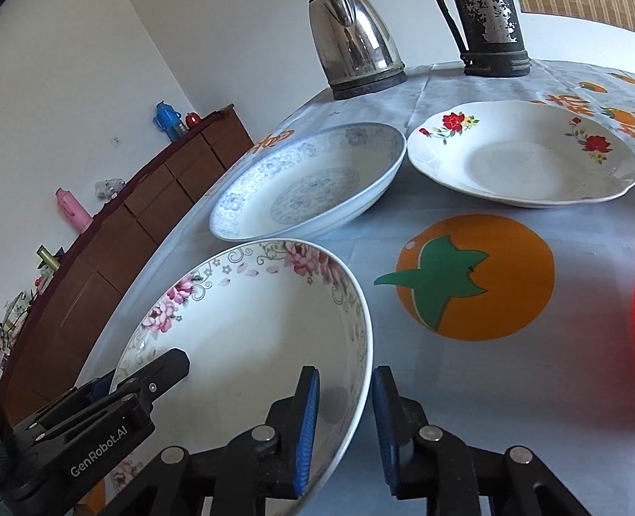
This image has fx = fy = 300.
I'm trying to figure out how much farther back the spot at 270,371 is than the spot at 540,465. Any idea (centimeters)? Around 10.2 cm
I want to know how far the spot at 585,274 is from the camera. Measure in centimeters. Around 10.9 cm
Where along the depth axis is the spot at 412,246, counting from the camera (centimeters)? Around 17.2 cm
What's the distance to the spot at 293,95 from the camera position (centimeters)? Around 197.5 cm
Could you check if the spot at 395,339 is closer to the camera than 8.1 cm? No
Measure the straight-line distance from the spot at 395,339 to the spot at 270,371. Measure in centimeters. Around 6.6 cm
Give me the depth of the spot at 471,350. Measure in centimeters. Around 11.3 cm
